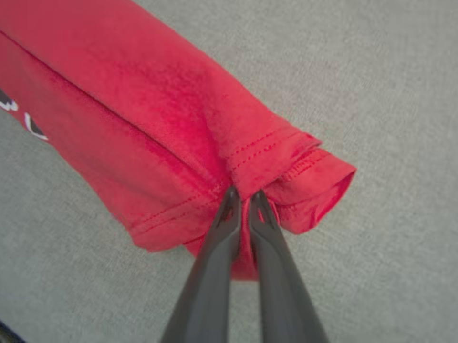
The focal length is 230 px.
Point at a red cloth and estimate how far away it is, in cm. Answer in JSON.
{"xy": [150, 119], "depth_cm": 13.1}
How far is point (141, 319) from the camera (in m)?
0.139
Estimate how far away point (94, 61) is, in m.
0.137
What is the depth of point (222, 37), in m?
0.187
